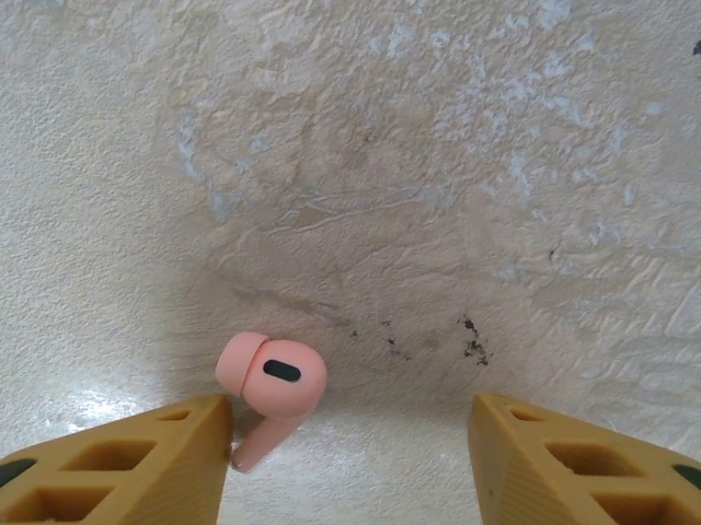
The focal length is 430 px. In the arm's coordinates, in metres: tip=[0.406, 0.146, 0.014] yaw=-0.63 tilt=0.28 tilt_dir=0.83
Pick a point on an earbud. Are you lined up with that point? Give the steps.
Earbud: pixel (278, 376)
Going straight down, the gripper lands at: (350, 411)
Gap right in the picture ~ -0.014 m
Gap up in the picture ~ 0.013 m
Picture right, in the arm's axes = (cos(yaw), sin(yaw)) = (cos(-0.63), sin(-0.63)) = (0.808, -0.589)
Picture up, in the arm's axes = (-sin(yaw), cos(yaw)) = (0.589, 0.808)
Move = gap right * picture right + gap up * picture up = -0.014 * (0.808, -0.589) + 0.013 * (0.589, 0.808) = (-0.004, 0.019) m
New position = tip + move = (0.406, 0.146) + (-0.004, 0.019) = (0.402, 0.165) m
Length of the move = sqrt((-0.004)**2 + 0.019**2) = 0.019 m
Lined up (within 0.02 m)? 0.019 < 0.02, so yes
